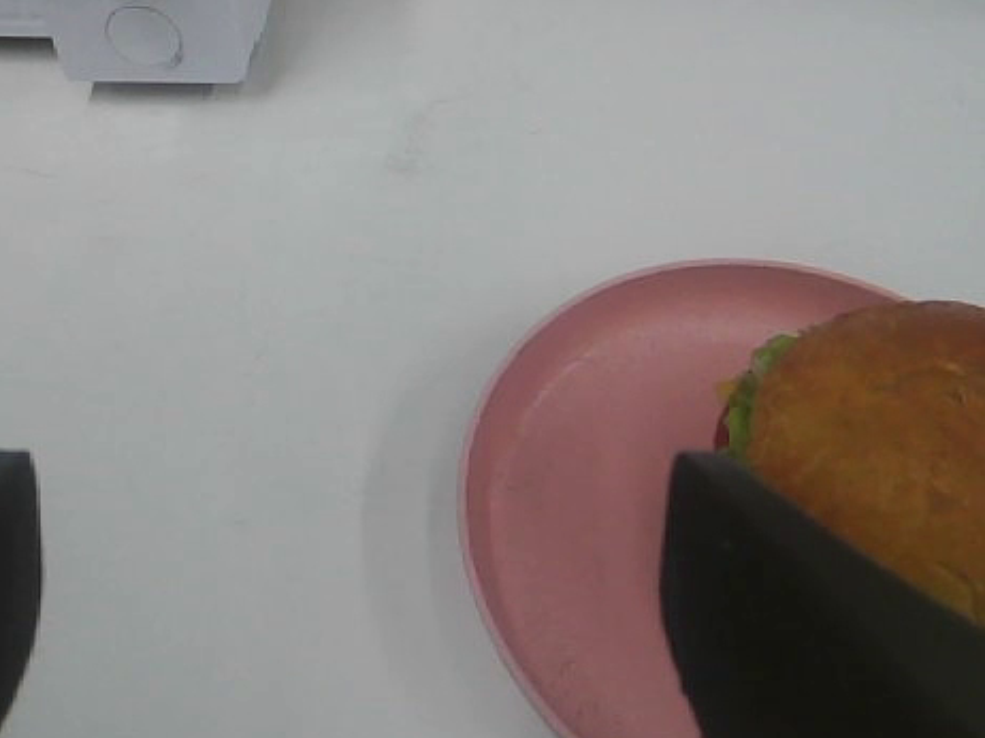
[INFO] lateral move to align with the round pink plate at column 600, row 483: right: 9.1 cm
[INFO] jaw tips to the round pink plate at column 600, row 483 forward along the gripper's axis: 21.8 cm
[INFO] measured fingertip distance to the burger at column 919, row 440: 21.1 cm
